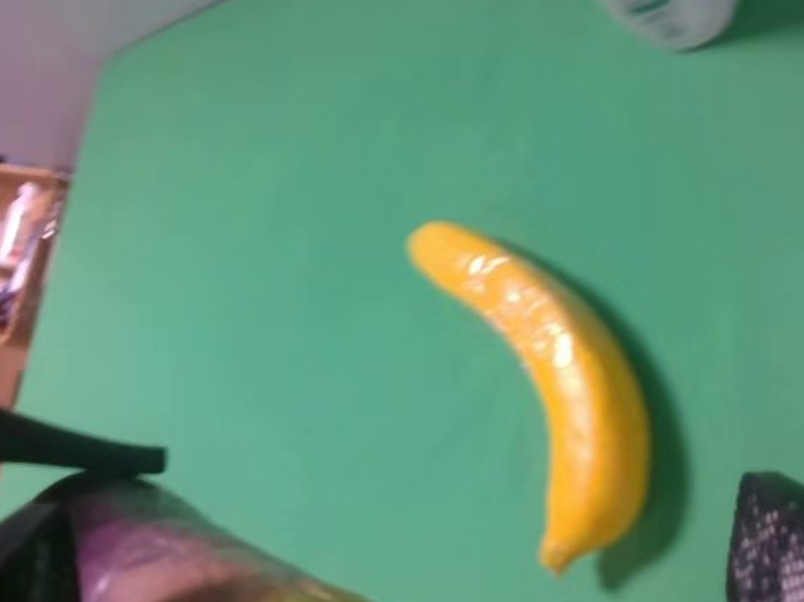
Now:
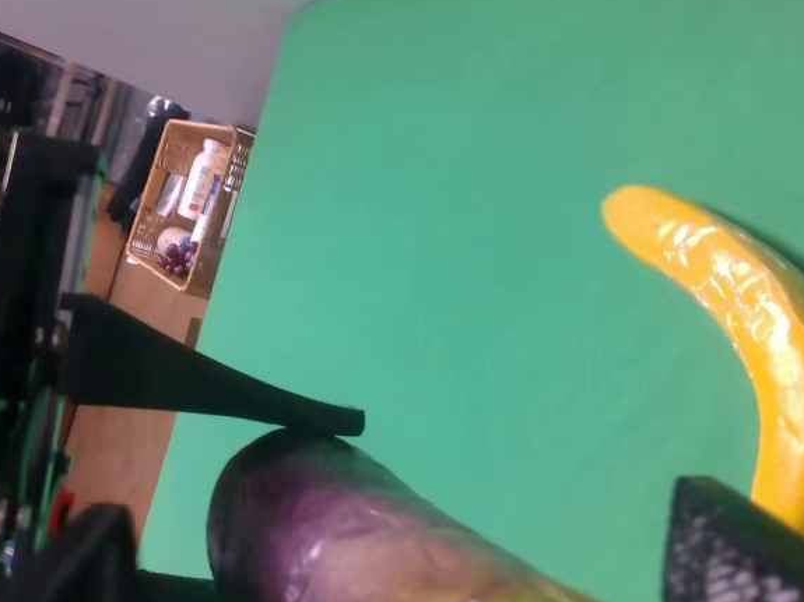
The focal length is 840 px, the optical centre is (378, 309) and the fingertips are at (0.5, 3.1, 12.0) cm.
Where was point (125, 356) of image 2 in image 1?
out of view
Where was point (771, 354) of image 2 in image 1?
[556, 370]
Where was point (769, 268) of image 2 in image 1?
[552, 293]
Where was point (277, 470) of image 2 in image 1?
[74, 509]
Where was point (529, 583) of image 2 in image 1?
[295, 585]
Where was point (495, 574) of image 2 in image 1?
[264, 582]
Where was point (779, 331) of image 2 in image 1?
[562, 349]
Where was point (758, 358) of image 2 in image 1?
[546, 374]
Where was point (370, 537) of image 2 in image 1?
[154, 564]
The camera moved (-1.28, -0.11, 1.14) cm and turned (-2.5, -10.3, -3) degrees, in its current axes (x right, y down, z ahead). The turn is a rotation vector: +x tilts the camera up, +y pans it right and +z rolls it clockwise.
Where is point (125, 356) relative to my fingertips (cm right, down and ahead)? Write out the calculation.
Same point in image 1: out of view, so can't triangulate
Depth ≈ 18.7 cm
Right of the camera = (x - centre x) × depth / focal length = (125 - 378) × 18.7 / 840 = -5.6 cm
Down from the camera = (y - centre y) × depth / focal length = (356 - 309) × 18.7 / 840 = 1.0 cm
Offset = (right, down, depth) - fingertips = (-5.6, 1.0, 18.7) - (0.5, 3.1, 12.0) = (-6.1, -2.1, 6.7) cm
Between the fingers? no
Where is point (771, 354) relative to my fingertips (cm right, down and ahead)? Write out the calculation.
Same point in image 1: (556, 370)
Lens distortion: too large to triangulate
Depth ≈ 30.4 cm
Right of the camera ≈ 14.0 cm
Down from the camera ≈ 1.6 cm
Offset = (right, down, depth) - fingertips = (14.0, 1.6, 30.4) - (0.5, 3.1, 12.0) = (13.5, -1.5, 18.4) cm
Between the fingers? no
